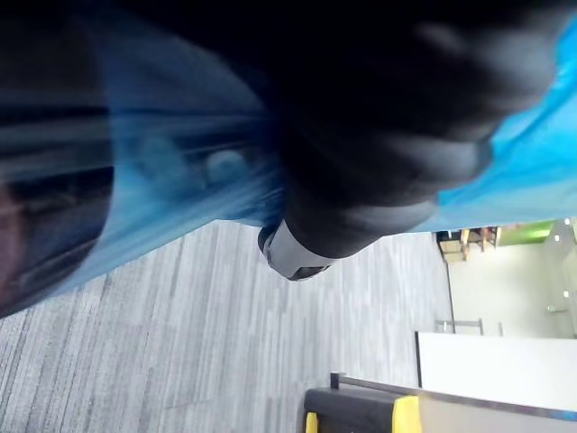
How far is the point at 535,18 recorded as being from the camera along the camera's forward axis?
0.042 metres

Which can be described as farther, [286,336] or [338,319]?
[338,319]

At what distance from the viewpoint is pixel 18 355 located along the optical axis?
1.532ft

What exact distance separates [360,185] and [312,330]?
49.62 inches

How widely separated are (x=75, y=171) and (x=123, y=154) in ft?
0.040

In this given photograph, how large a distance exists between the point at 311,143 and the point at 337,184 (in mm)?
13

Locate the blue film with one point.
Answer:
(532, 172)

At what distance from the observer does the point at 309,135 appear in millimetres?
69

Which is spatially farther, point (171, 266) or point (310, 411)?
point (310, 411)

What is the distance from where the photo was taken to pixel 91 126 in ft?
0.206

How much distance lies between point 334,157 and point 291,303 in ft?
3.617

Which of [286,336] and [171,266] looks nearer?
[171,266]

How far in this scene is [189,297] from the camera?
772 millimetres

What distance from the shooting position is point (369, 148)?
6.1 cm

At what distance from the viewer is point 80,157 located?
6.3 centimetres

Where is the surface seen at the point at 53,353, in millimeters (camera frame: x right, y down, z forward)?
(-450, 237, 510)

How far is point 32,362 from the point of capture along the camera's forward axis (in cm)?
48.2

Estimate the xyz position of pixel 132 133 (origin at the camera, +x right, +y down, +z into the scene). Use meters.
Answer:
(-0.041, -0.024, 0.070)
